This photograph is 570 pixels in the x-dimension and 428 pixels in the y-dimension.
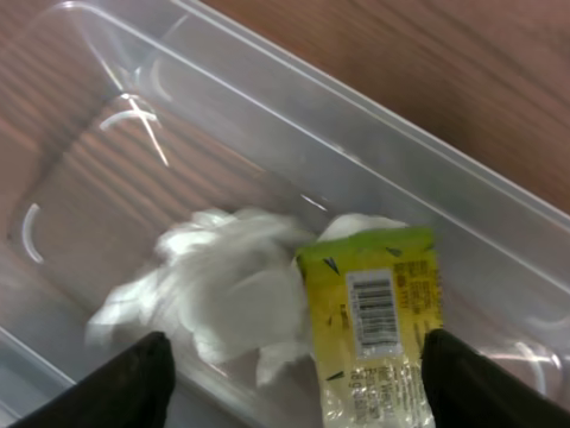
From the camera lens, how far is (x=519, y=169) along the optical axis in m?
0.227

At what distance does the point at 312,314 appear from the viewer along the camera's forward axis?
0.517ft

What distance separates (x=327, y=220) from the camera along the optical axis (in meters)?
0.212

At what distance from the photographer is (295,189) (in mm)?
216

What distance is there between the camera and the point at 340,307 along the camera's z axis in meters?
0.154

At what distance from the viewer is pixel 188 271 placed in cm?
18.2

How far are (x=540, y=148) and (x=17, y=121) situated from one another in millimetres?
310

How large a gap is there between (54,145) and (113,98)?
43 mm

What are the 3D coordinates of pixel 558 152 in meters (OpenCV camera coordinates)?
(0.168, -0.038, 0.231)

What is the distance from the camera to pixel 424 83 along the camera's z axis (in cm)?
24.0

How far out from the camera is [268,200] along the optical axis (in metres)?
0.214

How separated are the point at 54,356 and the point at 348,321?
147 millimetres

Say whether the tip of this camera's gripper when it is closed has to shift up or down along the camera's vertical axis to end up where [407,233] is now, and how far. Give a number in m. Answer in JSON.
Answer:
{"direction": "up", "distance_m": 0.026}

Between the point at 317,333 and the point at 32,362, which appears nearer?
the point at 317,333

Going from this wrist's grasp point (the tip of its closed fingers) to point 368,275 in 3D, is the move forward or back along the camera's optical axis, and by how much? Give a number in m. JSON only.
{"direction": "forward", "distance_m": 0.058}

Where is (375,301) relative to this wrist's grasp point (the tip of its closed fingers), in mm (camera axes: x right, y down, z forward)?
(35, 0, 56)

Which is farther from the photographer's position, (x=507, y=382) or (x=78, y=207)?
(x=78, y=207)

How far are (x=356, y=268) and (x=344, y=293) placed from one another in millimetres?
11

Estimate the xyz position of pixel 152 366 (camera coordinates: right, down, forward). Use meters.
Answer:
(-0.028, 0.033, 0.083)

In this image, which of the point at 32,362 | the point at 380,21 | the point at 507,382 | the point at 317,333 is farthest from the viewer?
the point at 380,21

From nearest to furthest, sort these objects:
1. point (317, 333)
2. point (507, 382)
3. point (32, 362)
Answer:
point (507, 382), point (317, 333), point (32, 362)

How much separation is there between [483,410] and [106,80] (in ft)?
0.801

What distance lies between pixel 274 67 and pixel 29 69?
0.166 meters

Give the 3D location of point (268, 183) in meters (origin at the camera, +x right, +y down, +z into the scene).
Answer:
(-0.009, -0.017, 0.217)

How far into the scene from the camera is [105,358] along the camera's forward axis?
0.629ft

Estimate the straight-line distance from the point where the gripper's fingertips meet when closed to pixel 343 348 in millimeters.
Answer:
65
